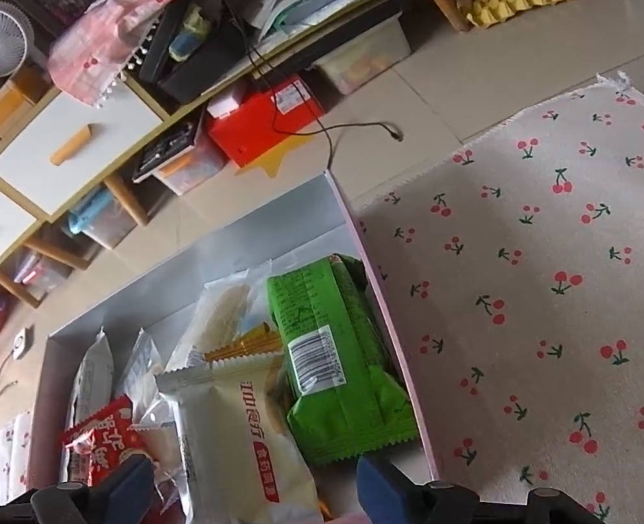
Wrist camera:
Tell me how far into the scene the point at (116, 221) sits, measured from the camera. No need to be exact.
Approximately 112 centimeters
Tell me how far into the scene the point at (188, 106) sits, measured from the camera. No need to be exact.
Approximately 93 centimeters
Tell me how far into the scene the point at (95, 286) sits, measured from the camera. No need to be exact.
Approximately 110 centimeters
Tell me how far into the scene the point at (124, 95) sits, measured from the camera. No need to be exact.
Approximately 87 centimeters
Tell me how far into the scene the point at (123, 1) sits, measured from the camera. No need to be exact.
Approximately 78 centimeters
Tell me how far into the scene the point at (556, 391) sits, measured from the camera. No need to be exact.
Approximately 19 centimeters
